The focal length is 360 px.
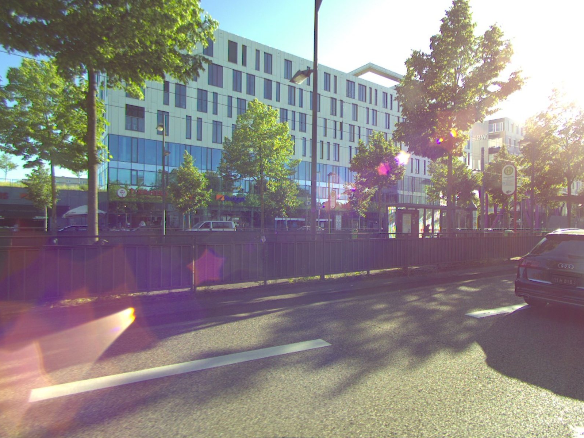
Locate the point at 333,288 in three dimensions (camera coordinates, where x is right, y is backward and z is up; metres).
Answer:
(0.81, -7.09, -1.32)

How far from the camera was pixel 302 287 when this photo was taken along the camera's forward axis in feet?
23.6

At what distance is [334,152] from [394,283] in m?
51.0

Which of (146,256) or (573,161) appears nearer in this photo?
(146,256)

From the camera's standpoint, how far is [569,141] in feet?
53.3

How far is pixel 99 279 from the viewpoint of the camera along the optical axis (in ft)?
17.2

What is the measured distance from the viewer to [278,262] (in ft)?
23.3

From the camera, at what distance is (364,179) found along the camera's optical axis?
25987 mm

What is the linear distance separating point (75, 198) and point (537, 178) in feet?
165

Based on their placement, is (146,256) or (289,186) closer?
(146,256)

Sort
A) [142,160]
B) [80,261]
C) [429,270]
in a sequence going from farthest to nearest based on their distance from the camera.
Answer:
[142,160]
[429,270]
[80,261]

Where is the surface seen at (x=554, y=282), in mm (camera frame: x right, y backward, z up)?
(3779, -5176, -876)

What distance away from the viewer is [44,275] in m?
4.88

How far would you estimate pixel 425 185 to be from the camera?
108 feet

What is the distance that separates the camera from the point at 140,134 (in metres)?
40.2

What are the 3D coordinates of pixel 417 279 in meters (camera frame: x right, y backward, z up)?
(3.00, -8.57, -1.38)

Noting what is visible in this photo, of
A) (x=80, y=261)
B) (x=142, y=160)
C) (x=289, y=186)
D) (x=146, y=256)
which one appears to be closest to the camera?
(x=80, y=261)

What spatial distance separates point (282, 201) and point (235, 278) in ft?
93.2

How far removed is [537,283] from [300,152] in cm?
4919

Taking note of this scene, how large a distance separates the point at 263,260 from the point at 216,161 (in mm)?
13851

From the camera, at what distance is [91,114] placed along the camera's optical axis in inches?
221

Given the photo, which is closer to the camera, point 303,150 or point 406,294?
point 406,294

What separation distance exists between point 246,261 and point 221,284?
23.5 inches
